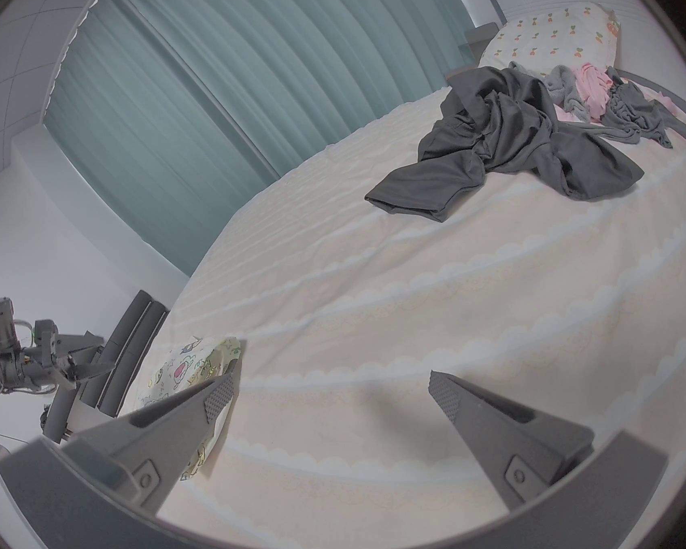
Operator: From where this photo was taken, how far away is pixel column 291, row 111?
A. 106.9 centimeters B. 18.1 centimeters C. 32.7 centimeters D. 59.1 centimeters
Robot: A.
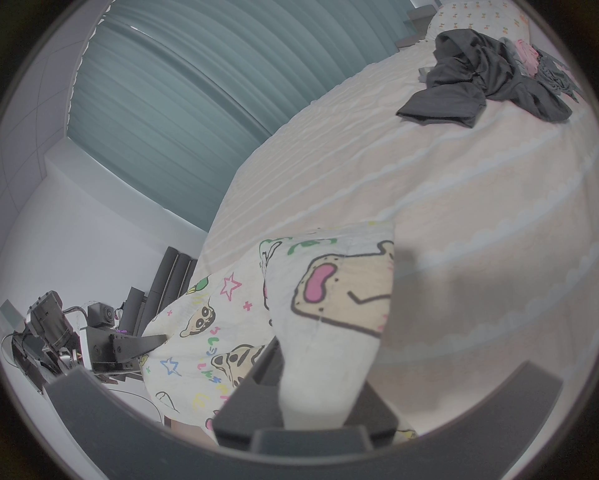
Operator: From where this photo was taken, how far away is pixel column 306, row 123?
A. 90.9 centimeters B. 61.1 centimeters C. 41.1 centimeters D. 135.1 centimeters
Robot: B.
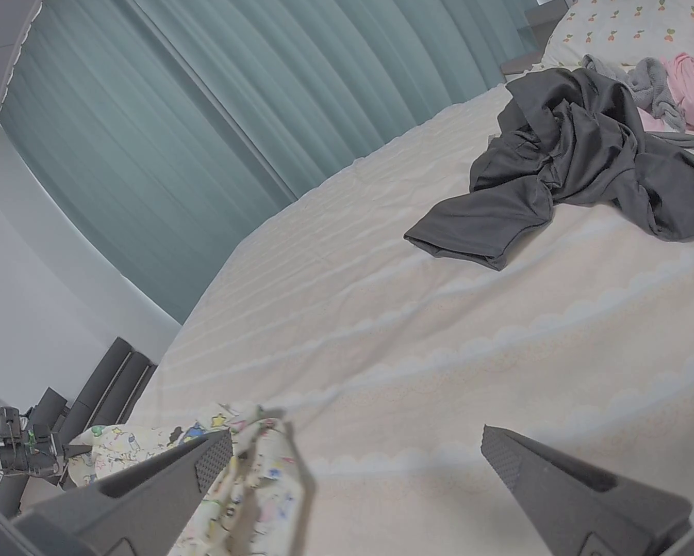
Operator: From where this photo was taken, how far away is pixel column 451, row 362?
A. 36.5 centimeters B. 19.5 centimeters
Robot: B.
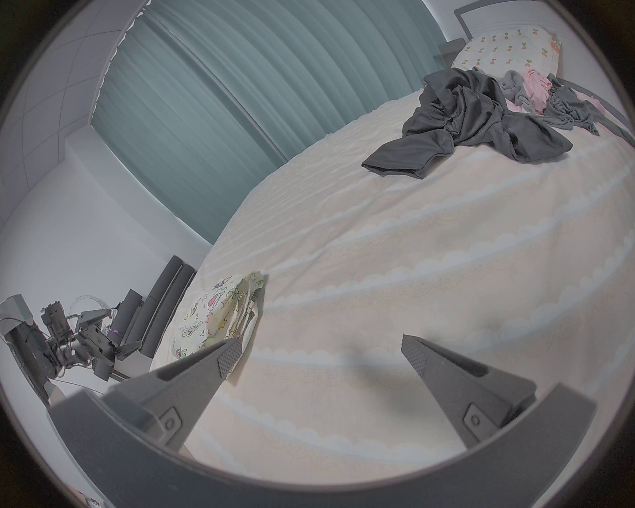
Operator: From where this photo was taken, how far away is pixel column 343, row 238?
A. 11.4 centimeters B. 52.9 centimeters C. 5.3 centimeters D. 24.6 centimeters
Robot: D.
